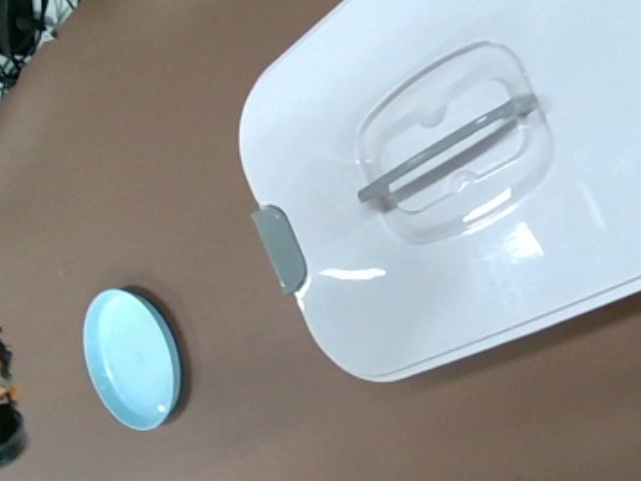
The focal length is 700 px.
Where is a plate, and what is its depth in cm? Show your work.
Location: (130, 344)
Edges: (109, 290), (155, 428)
Span in pixels = sqrt((155 - 109)**2 + (428 - 290)**2) = 145 px
Real span ~ 18.3 cm
Distance from the camera = focal length * real span / span in pixels = 700 * 18.3 / 145 = 88.3 cm
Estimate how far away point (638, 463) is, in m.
0.546
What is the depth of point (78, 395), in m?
0.995
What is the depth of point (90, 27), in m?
0.825
